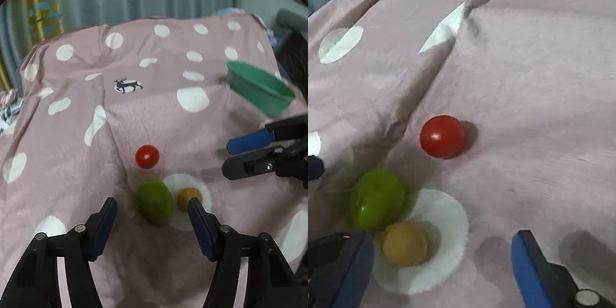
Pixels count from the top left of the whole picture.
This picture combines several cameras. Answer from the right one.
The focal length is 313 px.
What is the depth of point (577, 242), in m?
0.143
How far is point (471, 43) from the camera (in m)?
0.233
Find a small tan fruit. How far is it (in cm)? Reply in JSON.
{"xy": [404, 244], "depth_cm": 16.6}
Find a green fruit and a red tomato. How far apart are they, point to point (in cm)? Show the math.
Green fruit: at (376, 198), depth ≈ 18.3 cm
Red tomato: at (442, 136), depth ≈ 19.5 cm
Gap in the image plane ≈ 5.5 cm
Depth gap = 19.5 − 18.3 = 1.2 cm
Total distance = √(gap in the image plane² + depth gap²) = √(5.5² + 1.2²) = 5.6 cm
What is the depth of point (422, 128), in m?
0.207
